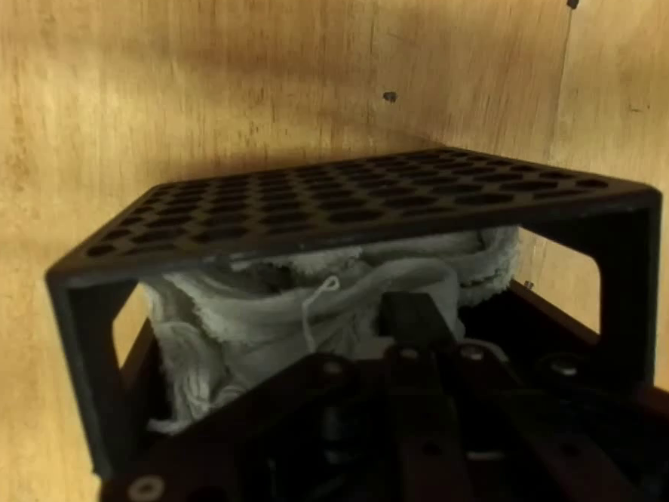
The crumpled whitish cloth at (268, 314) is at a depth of 18 cm.
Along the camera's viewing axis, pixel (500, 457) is 10 cm out.
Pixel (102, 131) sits 23 cm from the camera.
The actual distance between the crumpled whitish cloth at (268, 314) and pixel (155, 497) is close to 10 cm.
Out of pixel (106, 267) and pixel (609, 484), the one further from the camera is pixel (106, 267).
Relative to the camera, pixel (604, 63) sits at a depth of 25 cm.
